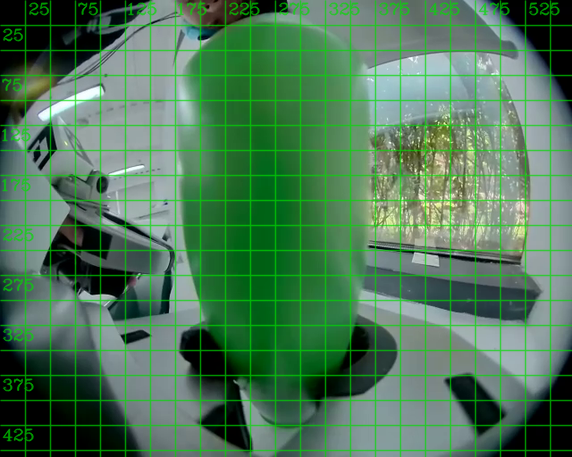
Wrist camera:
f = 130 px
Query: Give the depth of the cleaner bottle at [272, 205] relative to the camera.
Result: 4.2 centimeters
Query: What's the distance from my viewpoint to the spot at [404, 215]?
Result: 20.5 centimeters
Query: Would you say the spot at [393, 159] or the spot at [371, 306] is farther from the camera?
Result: the spot at [393, 159]
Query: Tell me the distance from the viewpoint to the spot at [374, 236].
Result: 24.8 centimeters
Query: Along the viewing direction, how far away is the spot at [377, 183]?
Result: 23.1 centimeters
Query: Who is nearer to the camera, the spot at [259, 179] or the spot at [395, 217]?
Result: the spot at [259, 179]
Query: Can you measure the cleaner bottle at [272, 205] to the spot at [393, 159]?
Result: 27.9 centimeters
